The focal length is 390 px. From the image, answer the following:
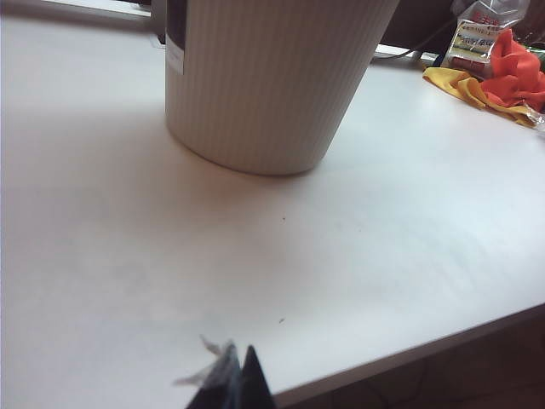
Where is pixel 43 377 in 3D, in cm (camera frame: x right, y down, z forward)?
(-12.0, 8.7, 19.7)

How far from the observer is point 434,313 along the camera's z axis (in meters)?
0.309

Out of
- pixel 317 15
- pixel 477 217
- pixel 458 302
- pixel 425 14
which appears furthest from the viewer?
pixel 425 14

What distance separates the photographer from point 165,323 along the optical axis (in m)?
0.239

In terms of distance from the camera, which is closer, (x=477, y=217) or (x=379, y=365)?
(x=379, y=365)

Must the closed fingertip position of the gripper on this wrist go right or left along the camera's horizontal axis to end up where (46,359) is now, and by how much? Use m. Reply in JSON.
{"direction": "left", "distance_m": 0.114}

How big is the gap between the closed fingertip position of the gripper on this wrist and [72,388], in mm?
150

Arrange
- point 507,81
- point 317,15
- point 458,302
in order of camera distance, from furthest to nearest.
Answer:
point 507,81
point 458,302
point 317,15

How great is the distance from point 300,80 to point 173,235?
16.5 cm

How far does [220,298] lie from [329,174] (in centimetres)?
22.2

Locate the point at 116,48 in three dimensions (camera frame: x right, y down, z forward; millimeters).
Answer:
(-233, -224, 553)

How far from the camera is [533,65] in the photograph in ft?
2.707

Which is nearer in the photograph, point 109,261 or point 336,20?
point 109,261

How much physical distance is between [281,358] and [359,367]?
53 millimetres

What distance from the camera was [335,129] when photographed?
419mm

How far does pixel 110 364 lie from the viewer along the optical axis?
21.1cm

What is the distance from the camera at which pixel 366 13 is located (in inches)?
11.94

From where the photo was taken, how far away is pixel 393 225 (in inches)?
15.39

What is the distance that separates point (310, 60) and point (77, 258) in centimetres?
22.9

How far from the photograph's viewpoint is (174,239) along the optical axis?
29.6cm

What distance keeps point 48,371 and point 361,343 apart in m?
0.187

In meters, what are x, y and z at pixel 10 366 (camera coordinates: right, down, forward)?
(-0.137, 0.082, 0.196)

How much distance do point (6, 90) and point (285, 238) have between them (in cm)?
32.6

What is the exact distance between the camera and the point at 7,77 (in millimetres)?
415

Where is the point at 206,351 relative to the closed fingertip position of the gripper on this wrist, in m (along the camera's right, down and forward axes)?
(-0.034, 0.049, 0.136)

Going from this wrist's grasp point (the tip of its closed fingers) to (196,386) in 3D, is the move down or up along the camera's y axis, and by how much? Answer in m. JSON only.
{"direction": "down", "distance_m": 0.062}

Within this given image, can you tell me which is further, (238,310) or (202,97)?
(202,97)
